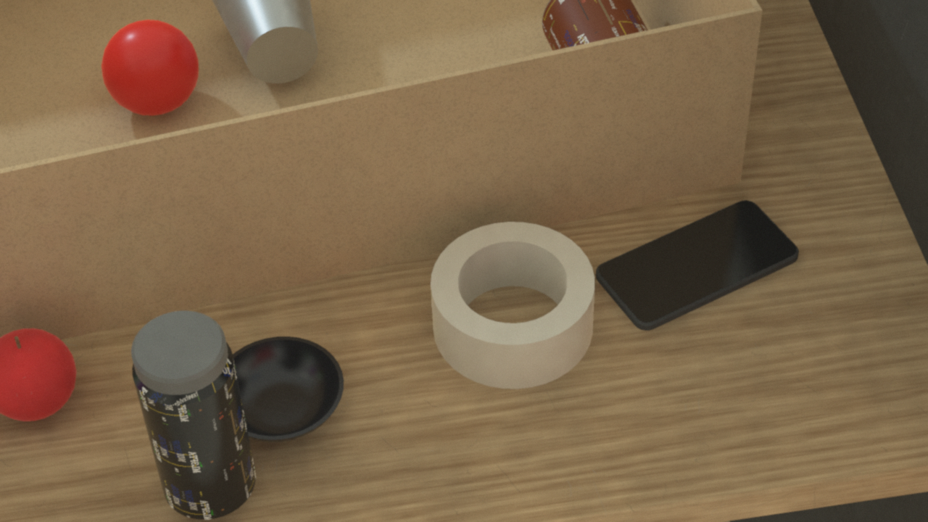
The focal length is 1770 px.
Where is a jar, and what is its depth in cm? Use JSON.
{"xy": [193, 414], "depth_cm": 107.1}
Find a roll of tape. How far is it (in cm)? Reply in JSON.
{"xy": [512, 266], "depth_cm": 127.3}
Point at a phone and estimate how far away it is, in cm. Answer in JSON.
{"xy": [696, 264], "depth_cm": 128.7}
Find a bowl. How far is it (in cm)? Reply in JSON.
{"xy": [287, 387], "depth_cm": 122.7}
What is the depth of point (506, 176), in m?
1.275
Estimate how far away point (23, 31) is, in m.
1.491
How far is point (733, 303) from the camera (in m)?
1.273
